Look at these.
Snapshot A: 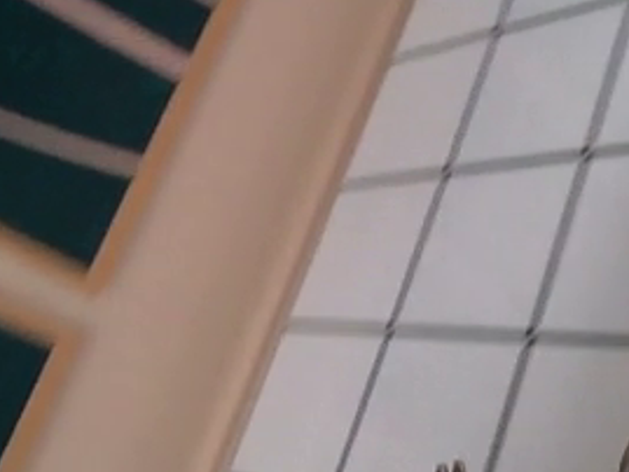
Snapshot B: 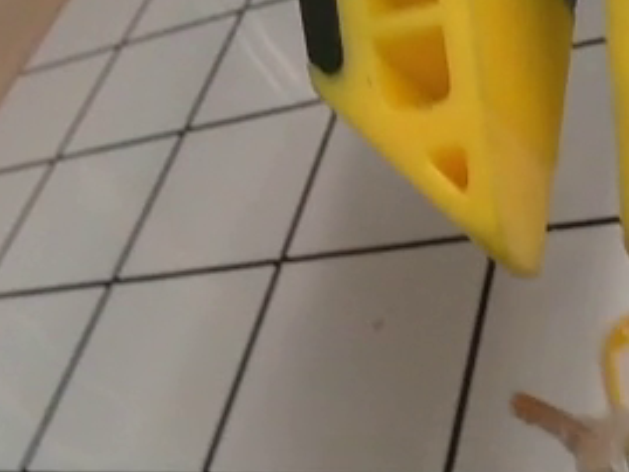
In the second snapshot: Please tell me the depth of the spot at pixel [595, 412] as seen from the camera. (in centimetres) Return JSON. {"answer_cm": 27.2}
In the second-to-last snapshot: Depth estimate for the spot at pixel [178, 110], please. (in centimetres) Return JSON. {"answer_cm": 59.7}
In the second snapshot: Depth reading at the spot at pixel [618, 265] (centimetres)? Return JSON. {"answer_cm": 30.3}
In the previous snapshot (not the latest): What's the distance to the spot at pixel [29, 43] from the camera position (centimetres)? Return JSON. {"answer_cm": 54.7}
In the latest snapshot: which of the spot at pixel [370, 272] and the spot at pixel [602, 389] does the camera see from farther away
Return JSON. {"answer": "spot at pixel [370, 272]"}
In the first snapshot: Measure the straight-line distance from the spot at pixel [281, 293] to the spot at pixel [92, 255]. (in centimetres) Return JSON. {"answer_cm": 12.0}
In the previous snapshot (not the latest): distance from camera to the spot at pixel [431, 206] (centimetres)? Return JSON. {"answer_cm": 52.8}
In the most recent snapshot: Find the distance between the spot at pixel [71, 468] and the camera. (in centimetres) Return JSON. {"answer_cm": 38.3}
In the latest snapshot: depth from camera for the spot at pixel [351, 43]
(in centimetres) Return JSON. {"answer_cm": 13.0}
